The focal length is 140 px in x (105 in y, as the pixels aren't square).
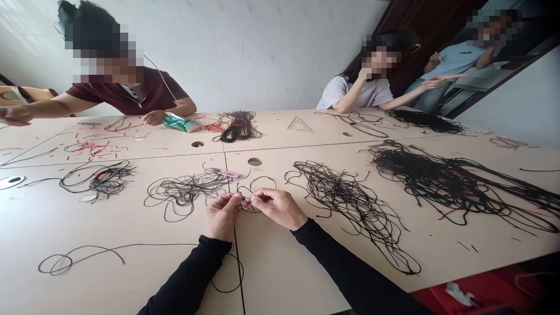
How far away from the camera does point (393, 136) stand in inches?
32.52

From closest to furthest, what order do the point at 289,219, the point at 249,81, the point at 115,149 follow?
the point at 289,219 → the point at 115,149 → the point at 249,81

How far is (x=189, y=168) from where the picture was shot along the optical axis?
0.41 metres

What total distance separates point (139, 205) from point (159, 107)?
29.46 inches

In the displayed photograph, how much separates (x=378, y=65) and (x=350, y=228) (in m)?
1.07

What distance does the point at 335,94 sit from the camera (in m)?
1.02

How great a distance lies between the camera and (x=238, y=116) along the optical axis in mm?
804

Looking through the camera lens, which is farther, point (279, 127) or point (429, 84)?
point (429, 84)

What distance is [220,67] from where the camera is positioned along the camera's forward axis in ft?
4.63

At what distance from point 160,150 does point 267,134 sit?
459mm

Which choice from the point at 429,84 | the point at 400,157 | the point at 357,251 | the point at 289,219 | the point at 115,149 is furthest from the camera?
the point at 429,84

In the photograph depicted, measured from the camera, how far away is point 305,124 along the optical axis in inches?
32.22

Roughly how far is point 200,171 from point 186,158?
0.11m

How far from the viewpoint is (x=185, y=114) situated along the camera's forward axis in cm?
70.7

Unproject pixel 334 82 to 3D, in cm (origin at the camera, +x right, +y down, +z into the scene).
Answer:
(34.0, -65.9, 104.2)

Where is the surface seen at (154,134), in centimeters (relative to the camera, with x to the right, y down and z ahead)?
(-57.4, -14.4, 54.9)

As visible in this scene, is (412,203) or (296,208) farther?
(412,203)

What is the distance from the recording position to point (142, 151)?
448 millimetres

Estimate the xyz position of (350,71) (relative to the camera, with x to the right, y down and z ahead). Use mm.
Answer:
(427, -726, 1022)

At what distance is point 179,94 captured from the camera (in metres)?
0.73

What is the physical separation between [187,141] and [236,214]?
453 mm

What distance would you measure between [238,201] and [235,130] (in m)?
0.49

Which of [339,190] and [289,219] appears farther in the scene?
[339,190]
